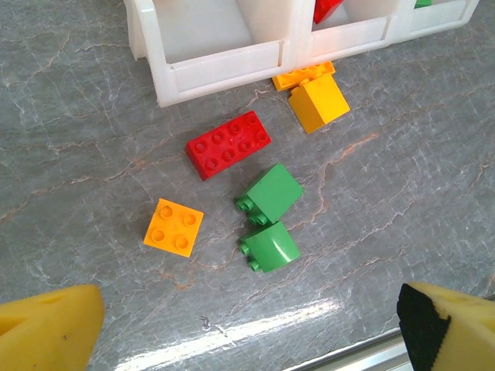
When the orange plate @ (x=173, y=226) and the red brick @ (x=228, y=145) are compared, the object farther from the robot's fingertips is the red brick.
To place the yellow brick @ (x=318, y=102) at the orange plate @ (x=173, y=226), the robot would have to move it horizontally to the left in the image.
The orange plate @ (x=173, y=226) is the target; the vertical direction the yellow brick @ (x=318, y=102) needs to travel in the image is down.
